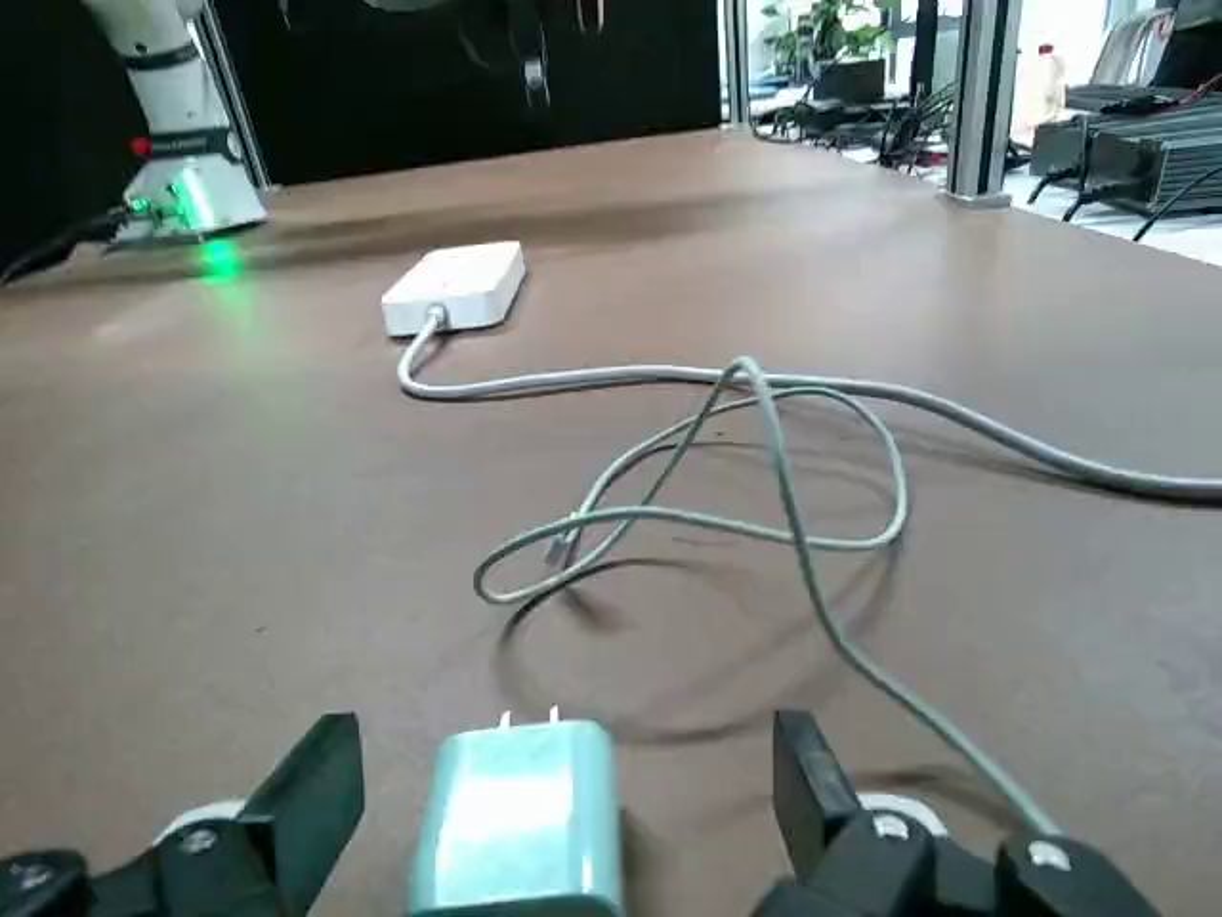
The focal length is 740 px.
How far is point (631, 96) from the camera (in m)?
1.619
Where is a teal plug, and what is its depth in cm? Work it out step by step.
Pixel: (520, 812)
Endpoints: (424, 813), (617, 813)
Apparent size = 617 − 424 = 193 px
Real size ≈ 4.1 cm
Depth = focal length × real size ÷ apparent size = 740 × 4.1 ÷ 193 = 15.7 cm
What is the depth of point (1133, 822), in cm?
16.1
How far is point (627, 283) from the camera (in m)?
0.603
